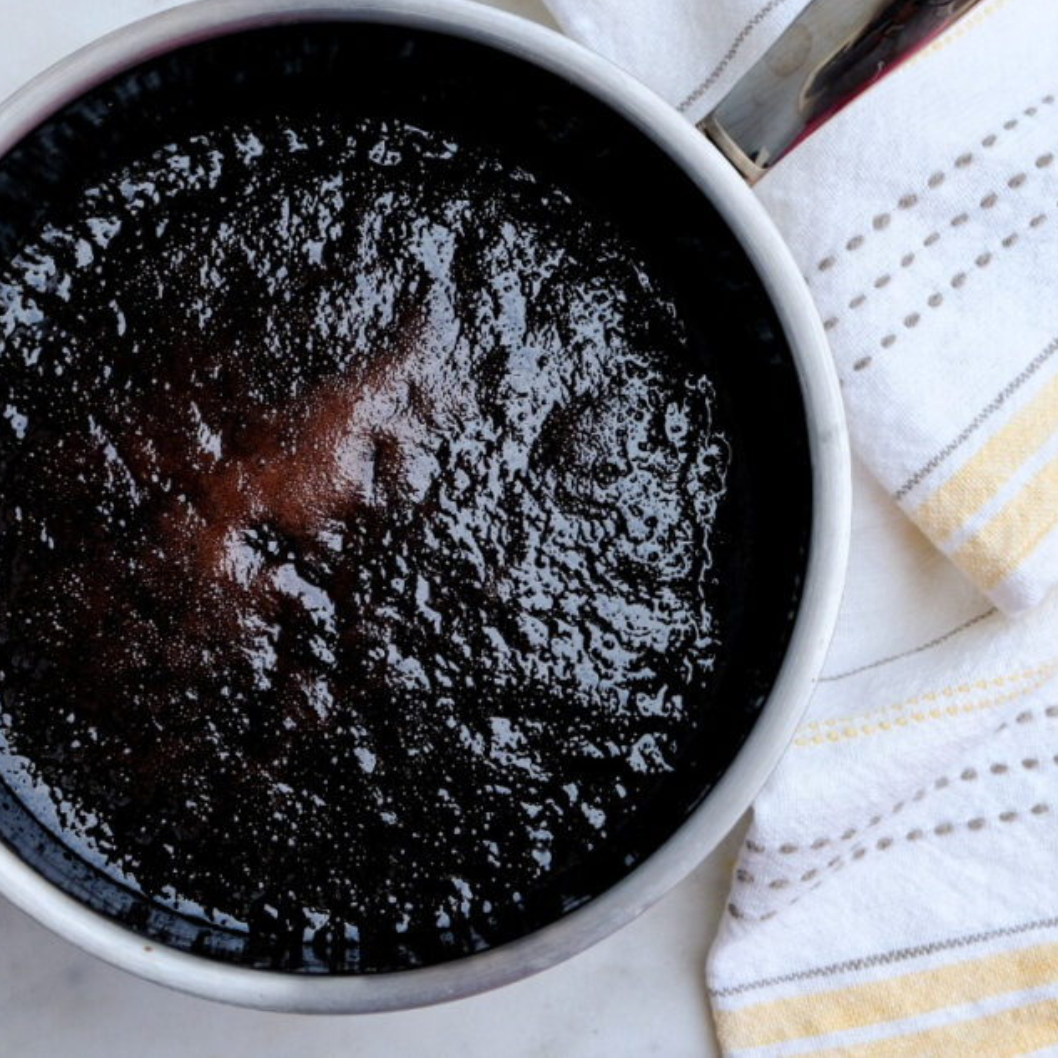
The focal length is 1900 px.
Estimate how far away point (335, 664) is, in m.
0.378
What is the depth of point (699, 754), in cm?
38.3
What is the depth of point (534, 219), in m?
0.392
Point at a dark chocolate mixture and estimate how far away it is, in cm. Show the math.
Location: (331, 537)
Edges: (188, 139), (482, 946)
Span in the image = sqrt((482 - 188)**2 + (946 - 139)**2) = 859 px
True span ~ 17.3 cm
Distance from the camera = focal length * true span / span in the image = 1900 * 17.3 / 859 = 38.3 cm
